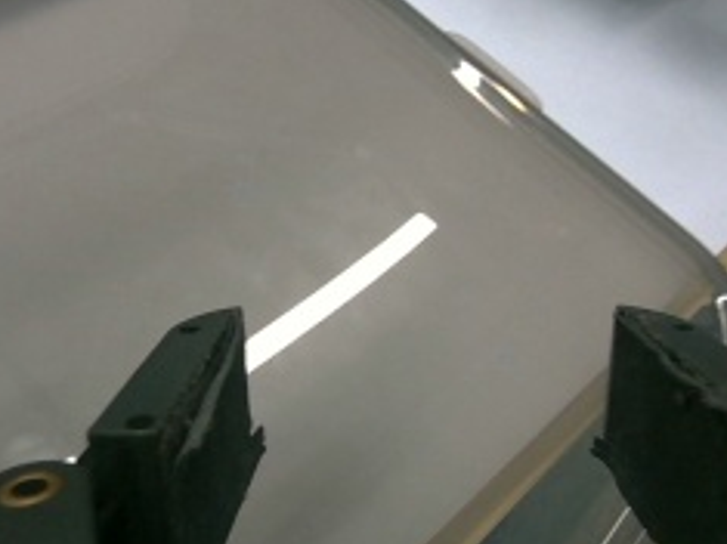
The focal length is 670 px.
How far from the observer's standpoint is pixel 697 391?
7.5 centimetres

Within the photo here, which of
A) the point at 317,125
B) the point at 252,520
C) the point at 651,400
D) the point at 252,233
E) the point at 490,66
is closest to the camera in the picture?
the point at 651,400

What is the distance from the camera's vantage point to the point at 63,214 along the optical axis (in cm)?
16.0

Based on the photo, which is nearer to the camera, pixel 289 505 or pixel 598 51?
pixel 289 505

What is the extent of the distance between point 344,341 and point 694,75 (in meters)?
0.18

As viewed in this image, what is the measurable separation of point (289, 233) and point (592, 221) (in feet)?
0.30

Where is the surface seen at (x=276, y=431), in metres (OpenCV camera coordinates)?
(-0.019, 0.034, 0.143)

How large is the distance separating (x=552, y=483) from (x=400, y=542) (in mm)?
39

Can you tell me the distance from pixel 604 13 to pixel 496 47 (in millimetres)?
57

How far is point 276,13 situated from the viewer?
8.43 inches

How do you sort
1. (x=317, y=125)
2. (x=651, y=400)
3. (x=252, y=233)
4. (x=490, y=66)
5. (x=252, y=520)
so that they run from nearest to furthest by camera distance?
(x=651, y=400), (x=252, y=520), (x=252, y=233), (x=317, y=125), (x=490, y=66)

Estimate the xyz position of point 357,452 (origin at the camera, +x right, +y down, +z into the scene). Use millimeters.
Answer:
(-1, 40, 144)

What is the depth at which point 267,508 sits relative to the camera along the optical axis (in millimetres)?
134

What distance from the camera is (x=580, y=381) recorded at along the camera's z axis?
16.6 centimetres

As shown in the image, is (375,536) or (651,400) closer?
(651,400)

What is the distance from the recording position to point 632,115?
229mm

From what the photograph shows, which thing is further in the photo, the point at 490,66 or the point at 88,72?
the point at 490,66

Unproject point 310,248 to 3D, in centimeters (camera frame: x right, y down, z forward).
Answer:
(-1.3, -0.6, 17.0)

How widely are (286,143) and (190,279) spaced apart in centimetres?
5.1

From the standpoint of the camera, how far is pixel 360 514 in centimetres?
13.7

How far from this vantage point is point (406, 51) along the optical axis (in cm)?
21.8

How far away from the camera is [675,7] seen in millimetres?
271

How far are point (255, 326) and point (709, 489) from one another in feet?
0.34
